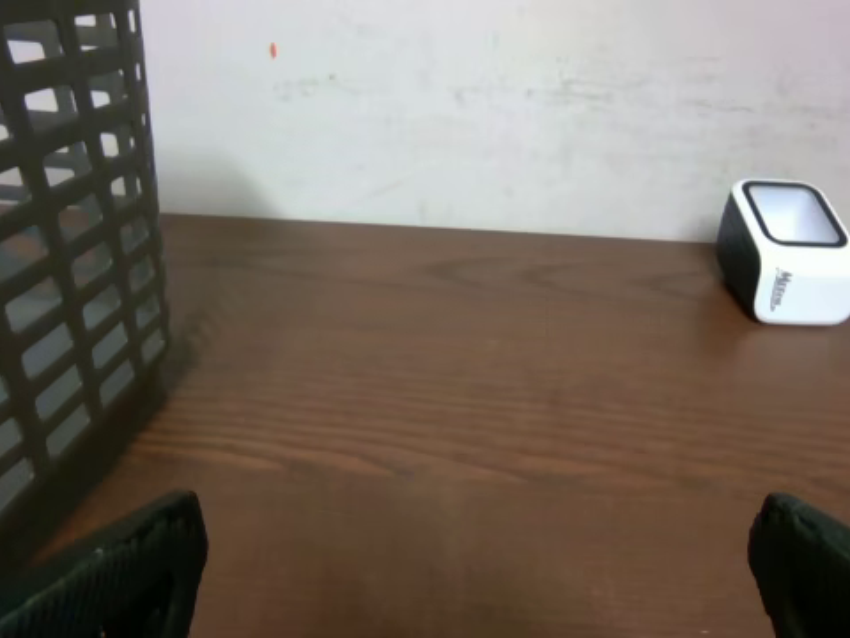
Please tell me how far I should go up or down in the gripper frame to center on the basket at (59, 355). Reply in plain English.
For the arm to point straight at the basket at (59, 355), its up/down shift in the gripper frame is 54 mm down.

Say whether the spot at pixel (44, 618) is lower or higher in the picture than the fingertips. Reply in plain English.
In the picture, the spot at pixel (44, 618) appears lower than the fingertips.

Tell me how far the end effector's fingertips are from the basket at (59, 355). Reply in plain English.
The gap between the jaw tips and the basket at (59, 355) is about 245 mm.

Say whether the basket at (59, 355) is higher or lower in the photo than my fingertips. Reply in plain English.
The basket at (59, 355) is higher in the photo.

